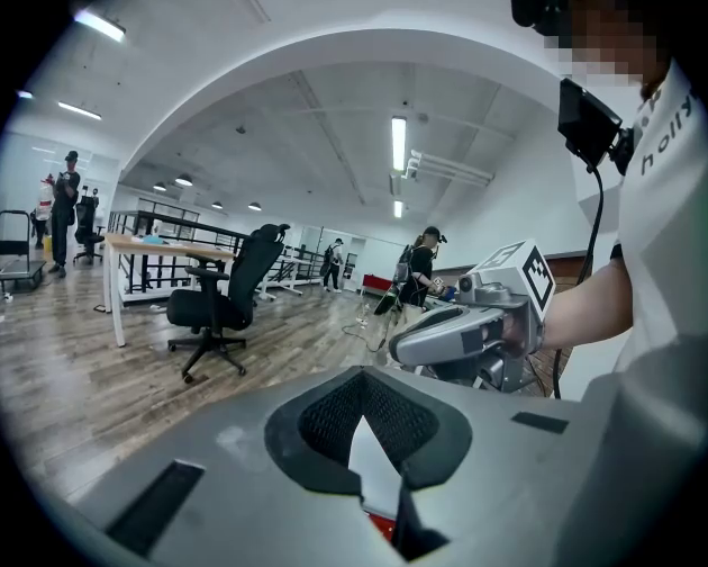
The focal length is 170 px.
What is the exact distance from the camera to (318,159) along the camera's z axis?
3.67m

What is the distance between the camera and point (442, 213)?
4345 mm

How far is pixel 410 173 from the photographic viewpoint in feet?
9.03

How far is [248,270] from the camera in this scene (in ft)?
3.90

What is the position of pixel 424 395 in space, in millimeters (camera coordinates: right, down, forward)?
(31, 50, 65)

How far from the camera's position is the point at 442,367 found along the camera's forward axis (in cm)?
14.3

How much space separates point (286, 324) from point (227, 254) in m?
1.09

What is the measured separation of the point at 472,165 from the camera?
7.326 feet

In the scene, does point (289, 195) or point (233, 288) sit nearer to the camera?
point (233, 288)

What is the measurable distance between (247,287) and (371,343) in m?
1.71

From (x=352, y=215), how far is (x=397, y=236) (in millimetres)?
1711

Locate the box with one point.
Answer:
[372,461]

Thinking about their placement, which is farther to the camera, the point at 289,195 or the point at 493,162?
the point at 289,195

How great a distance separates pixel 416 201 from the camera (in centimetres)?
426.7

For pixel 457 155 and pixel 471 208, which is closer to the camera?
pixel 457 155

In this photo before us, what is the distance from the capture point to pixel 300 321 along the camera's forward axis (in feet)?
7.70

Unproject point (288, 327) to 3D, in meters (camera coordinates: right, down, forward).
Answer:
(-0.825, 0.555, 2.024)

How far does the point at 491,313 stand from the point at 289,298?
3434 mm
